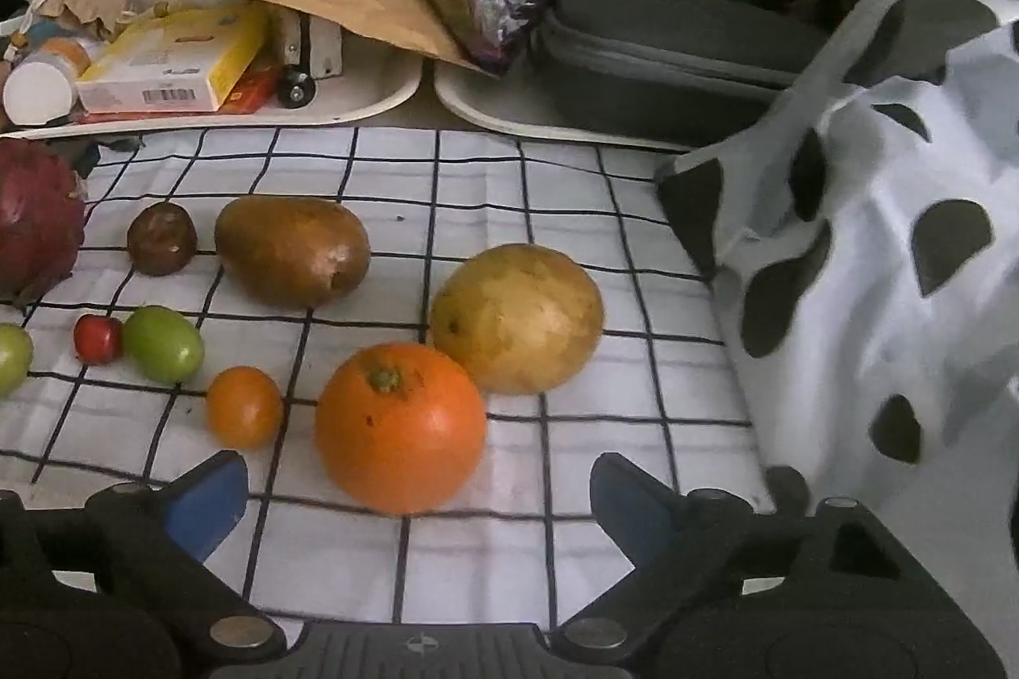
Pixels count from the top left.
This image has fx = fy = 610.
**Question:** Check whether the brown mango measures more than 8 centimetres from side to side.
**Answer:** No.

**Question:** farther from camera: the brown passion fruit at (x=160, y=239) or the yellow pear?
**Answer:** The brown passion fruit.

**Question:** Checking: how far is the small red fruit at (x=98, y=337) from my camera right now? No need to be exact.
**Answer:** Approximately 22 centimetres.

**Question:** Roughly how far is the cow-print cloth at (x=913, y=277) from the small orange fruit at (x=245, y=408) in the actual scene? No need to be exact.
**Answer:** Approximately 26 centimetres.

**Question:** Of the small orange fruit at (x=245, y=408) and the large orange, which sits deeper in the scene?
**Answer:** The small orange fruit.

